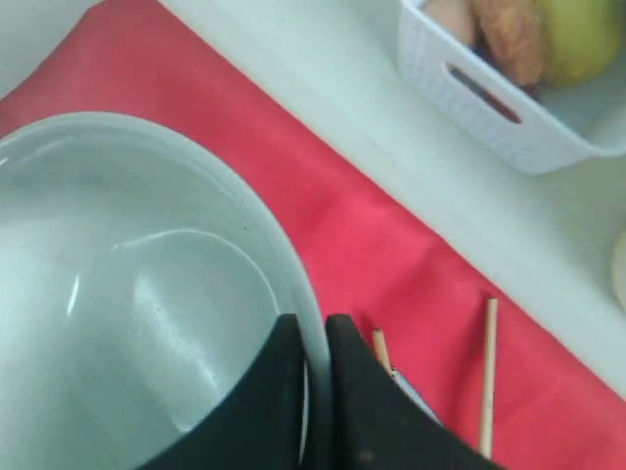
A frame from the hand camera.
Prompt: Tell which is farther away: point [168, 293] or point [144, 53].
Response: point [144, 53]

Prompt: Tell which is farther away: point [105, 443] or point [514, 292].
Response: point [514, 292]

Prompt: Tell which is farther away: point [368, 446] or point [536, 85].
Response: point [536, 85]

Prompt: What depth does the camera see point [141, 87] at, in millimetres? No need to be exact.
Response: 333

Prompt: Checking: how far is point [141, 87] from point [368, 446], in millimetres? No need to be exact.
Response: 318

Prompt: Estimate how far point [144, 53] lies from point [168, 293] in the physical scene. Measure in millimetres. No need to be exact.
Response: 236

